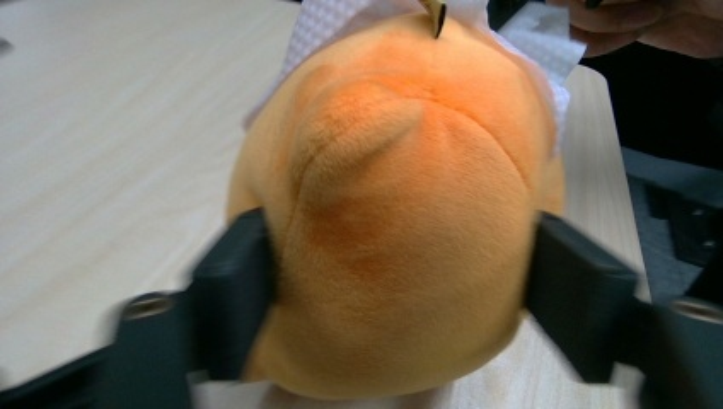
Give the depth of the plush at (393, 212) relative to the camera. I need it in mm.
73 mm

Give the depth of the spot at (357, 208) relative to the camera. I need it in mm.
74 mm

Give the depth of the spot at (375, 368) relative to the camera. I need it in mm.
82 mm

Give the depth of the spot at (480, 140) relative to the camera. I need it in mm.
75 mm

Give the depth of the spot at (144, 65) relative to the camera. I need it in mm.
307 mm

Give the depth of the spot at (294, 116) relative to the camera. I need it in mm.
82 mm

